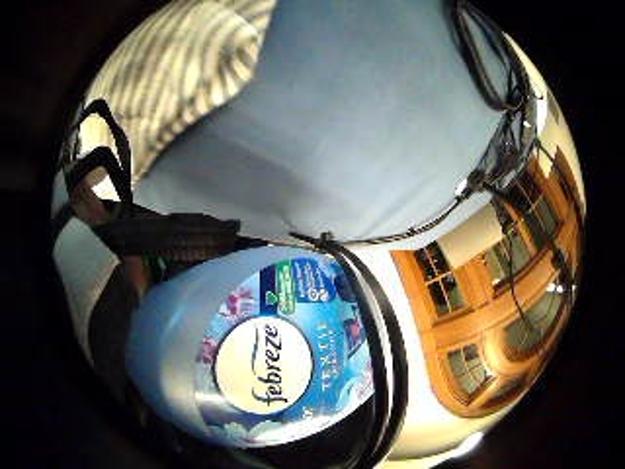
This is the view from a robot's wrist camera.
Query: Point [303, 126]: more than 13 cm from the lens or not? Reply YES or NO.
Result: NO
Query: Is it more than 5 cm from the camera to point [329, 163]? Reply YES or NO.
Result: YES
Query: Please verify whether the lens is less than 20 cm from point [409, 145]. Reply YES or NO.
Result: YES
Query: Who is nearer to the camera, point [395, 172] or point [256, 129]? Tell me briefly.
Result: Point [256, 129] is closer.
